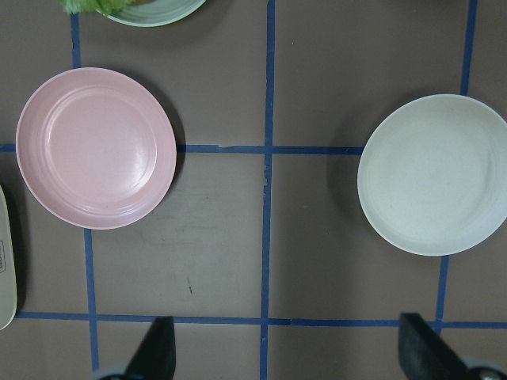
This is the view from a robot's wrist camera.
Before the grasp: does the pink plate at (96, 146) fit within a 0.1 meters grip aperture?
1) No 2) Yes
1
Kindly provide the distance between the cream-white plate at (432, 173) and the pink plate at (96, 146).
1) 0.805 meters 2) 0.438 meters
2
